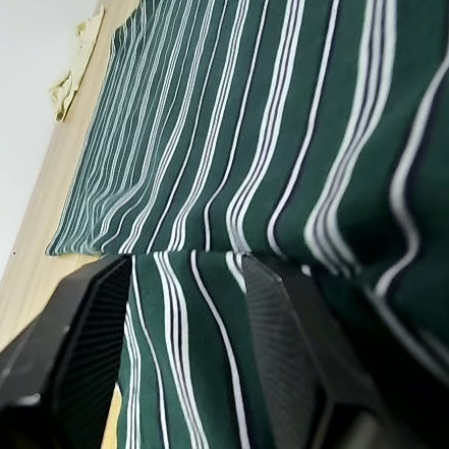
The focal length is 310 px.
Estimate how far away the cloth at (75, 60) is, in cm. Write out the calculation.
Actual size ≈ 19.8 cm
Opposite edges: (56, 111), (93, 16)
Apparent size = √((93 - 56)² + (111 - 16)²) = 102 px
Distance from the camera = focal length · actual size / apparent size = 310 · 19.8 / 102 = 60.2 cm
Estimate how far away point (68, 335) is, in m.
0.058
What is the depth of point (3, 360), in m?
0.055
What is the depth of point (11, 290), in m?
0.549
